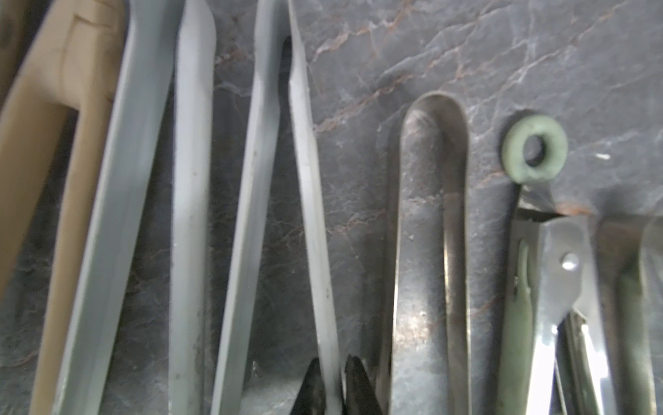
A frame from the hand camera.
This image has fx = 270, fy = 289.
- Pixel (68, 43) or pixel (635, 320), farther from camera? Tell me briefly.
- Pixel (635, 320) is farther.
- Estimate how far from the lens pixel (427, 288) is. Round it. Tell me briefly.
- 0.10 m.
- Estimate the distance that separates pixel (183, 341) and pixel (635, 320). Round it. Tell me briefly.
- Looks like 0.16 m.
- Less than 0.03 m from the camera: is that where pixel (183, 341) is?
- No.
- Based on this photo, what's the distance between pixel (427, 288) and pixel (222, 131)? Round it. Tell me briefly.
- Just about 0.09 m.
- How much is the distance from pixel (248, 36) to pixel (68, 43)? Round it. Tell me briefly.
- It comes to 0.05 m.
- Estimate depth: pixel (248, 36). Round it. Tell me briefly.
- I'd estimate 0.09 m.
